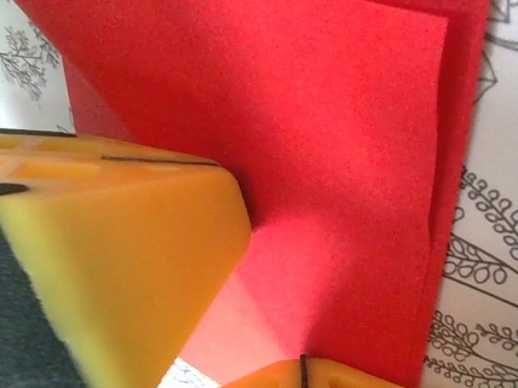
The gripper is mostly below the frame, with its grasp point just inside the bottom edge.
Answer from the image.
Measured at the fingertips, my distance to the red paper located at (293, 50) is 6.3 centimeters.
